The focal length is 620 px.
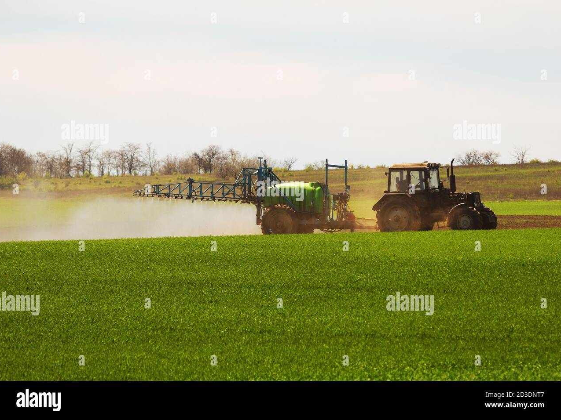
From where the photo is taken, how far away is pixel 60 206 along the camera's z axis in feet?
181

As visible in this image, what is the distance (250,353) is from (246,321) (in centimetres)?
199

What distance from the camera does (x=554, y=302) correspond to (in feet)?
45.9

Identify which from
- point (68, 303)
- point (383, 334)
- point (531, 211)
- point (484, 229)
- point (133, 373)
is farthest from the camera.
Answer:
point (531, 211)

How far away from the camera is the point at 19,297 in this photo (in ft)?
50.2

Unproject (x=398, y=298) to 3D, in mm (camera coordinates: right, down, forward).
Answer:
(2813, 2107, 14728)

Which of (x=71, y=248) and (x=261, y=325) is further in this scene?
(x=71, y=248)

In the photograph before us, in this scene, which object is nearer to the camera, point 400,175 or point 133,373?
point 133,373

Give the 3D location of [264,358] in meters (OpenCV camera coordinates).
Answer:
(-0.28, 2.57, 10.73)

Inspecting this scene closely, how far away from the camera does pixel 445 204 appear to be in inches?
995

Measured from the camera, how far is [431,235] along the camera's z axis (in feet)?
74.0

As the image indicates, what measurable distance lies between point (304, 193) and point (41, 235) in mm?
16613

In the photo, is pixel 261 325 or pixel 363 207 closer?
pixel 261 325

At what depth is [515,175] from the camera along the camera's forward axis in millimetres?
74385

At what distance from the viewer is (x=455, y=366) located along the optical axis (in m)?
10.3

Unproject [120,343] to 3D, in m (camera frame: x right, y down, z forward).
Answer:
(-3.02, 2.53, 11.73)

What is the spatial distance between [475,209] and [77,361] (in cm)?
1840

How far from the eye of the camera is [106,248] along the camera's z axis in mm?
20810

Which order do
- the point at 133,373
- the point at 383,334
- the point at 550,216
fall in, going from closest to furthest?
the point at 133,373
the point at 383,334
the point at 550,216

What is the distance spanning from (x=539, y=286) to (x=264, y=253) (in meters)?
8.18

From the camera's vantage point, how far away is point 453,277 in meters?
16.4

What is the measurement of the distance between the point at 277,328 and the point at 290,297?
252 centimetres
